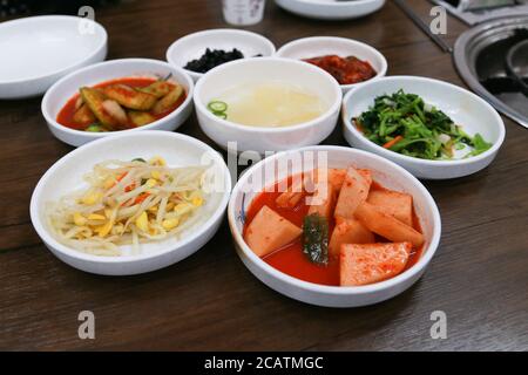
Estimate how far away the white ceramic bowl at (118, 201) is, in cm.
41.7
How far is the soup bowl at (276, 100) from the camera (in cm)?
47.9
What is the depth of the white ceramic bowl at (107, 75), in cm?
52.7
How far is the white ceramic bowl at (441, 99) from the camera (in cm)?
50.9
